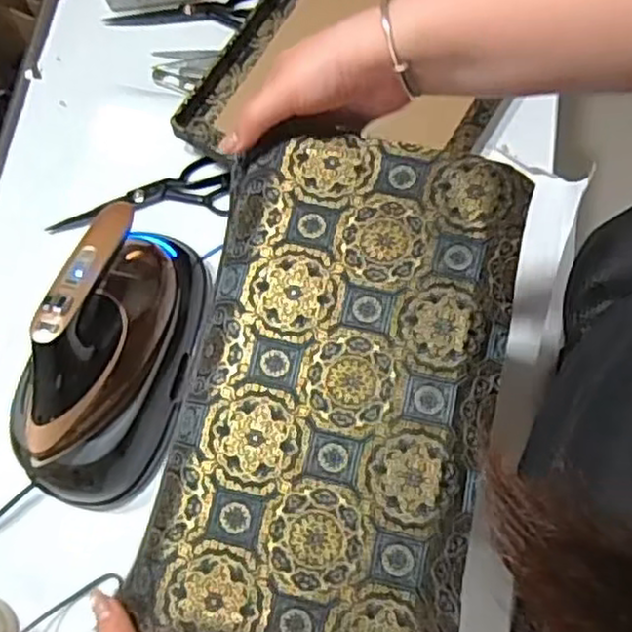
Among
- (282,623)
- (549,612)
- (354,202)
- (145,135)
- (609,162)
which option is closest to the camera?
(549,612)

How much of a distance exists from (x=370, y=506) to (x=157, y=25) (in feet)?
2.468

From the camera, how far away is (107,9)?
946mm

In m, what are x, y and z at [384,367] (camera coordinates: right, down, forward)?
(0.043, 0.032, 0.443)

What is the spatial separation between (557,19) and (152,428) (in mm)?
564

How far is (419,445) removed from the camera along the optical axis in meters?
0.428

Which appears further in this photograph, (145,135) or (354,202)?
(145,135)

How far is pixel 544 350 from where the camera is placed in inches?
29.15

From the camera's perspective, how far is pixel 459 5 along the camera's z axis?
0.408 meters

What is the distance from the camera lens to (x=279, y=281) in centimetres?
46.3

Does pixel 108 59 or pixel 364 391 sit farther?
pixel 108 59

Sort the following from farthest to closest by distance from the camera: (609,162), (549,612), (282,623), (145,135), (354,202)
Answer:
(145,135), (609,162), (354,202), (282,623), (549,612)

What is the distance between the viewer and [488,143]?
34.06 inches

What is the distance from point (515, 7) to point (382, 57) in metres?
0.084

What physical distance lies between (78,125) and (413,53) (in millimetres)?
607

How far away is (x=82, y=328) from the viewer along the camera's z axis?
694 millimetres

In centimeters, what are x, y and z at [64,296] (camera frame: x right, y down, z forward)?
(-22.6, -1.8, 65.2)

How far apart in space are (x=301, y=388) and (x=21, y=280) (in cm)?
54.6

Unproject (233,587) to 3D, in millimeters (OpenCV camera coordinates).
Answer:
(-47, 155, 413)

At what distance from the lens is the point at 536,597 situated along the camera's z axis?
0.244 metres

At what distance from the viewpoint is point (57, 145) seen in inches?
35.57

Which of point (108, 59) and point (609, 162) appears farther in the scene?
point (108, 59)

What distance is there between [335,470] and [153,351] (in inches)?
14.49
